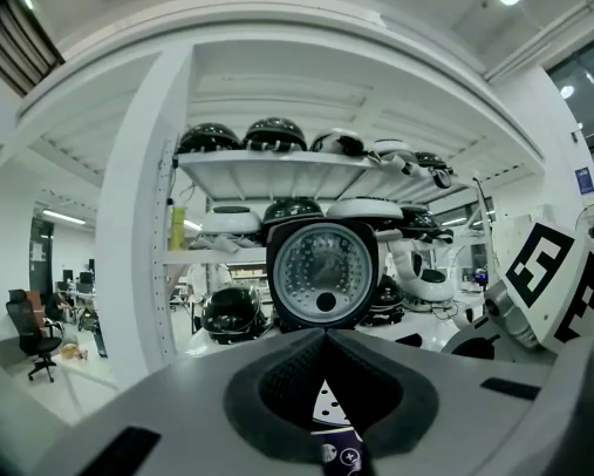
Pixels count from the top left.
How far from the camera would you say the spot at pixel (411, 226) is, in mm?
806 millimeters
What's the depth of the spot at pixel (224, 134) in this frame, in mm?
742 millimeters
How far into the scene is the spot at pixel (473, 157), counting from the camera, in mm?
1826 millimeters
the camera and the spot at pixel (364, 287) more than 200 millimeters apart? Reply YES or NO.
YES
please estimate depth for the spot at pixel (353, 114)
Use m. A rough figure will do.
1.63 meters
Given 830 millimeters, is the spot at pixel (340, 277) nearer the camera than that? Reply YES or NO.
YES
